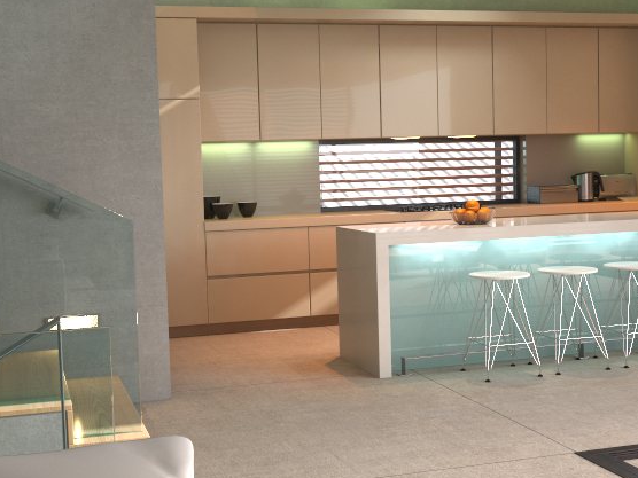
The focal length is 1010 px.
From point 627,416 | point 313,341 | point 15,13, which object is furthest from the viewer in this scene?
point 313,341

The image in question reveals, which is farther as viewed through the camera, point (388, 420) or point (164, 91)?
point (164, 91)

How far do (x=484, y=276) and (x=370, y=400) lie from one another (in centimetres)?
106

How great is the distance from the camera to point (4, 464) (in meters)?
1.70

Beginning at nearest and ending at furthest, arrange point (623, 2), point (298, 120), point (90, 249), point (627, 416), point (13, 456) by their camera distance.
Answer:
point (13, 456)
point (90, 249)
point (627, 416)
point (298, 120)
point (623, 2)

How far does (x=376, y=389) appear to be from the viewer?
5960 millimetres

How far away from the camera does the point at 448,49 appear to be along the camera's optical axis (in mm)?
8678

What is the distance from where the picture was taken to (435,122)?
8.69m

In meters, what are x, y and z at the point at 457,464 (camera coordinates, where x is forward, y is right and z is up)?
(4.44, 0.61, -0.99)

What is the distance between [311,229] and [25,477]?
6536 millimetres

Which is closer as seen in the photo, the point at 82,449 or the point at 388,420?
the point at 82,449

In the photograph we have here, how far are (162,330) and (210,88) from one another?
9.36ft

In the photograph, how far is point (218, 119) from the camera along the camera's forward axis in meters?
8.15

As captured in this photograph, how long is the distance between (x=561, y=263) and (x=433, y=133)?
7.56 ft

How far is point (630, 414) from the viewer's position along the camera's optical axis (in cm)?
521

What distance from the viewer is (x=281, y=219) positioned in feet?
26.6

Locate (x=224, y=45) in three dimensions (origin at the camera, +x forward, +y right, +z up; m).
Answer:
(8.12, -0.76, 1.55)

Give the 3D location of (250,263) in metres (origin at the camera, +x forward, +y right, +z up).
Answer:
(8.07, -0.54, -0.19)

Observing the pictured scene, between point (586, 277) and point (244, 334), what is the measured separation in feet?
8.95

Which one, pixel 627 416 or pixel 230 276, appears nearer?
pixel 627 416

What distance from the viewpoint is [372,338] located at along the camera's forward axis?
20.8 ft

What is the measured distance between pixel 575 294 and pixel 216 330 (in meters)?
2.87

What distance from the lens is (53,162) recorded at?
5605 mm
